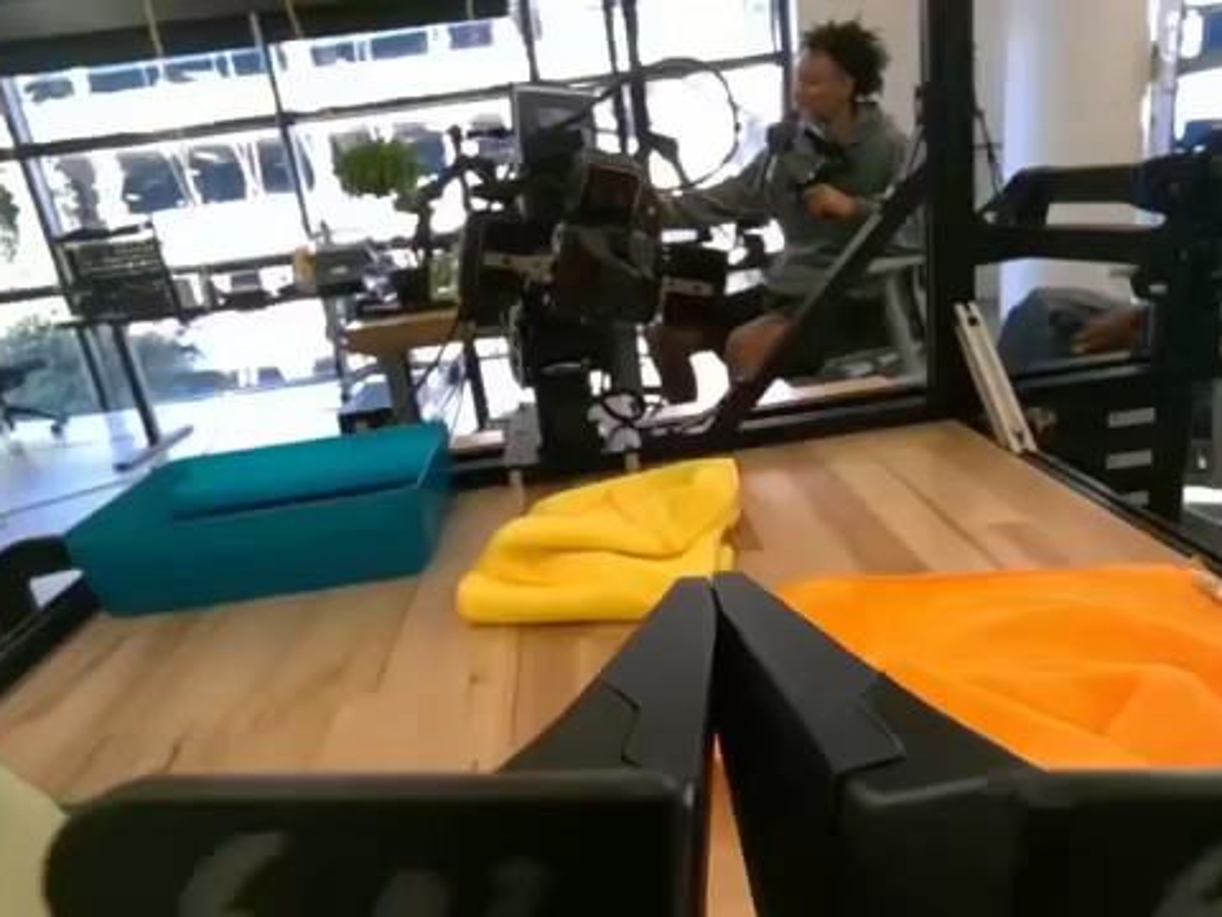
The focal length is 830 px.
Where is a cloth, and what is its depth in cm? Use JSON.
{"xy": [584, 561], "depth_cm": 53.2}
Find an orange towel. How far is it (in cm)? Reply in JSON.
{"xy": [1098, 666], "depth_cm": 36.7}
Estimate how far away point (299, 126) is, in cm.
369.9
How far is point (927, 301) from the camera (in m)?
0.798
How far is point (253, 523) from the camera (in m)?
0.569
